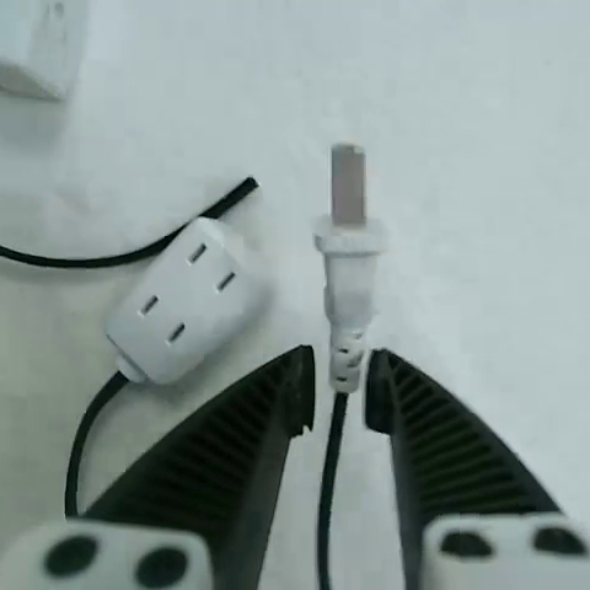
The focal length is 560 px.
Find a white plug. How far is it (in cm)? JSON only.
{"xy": [196, 298], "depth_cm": 16.0}
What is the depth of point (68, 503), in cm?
18.2
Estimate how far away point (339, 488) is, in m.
0.178
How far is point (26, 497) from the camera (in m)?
0.188
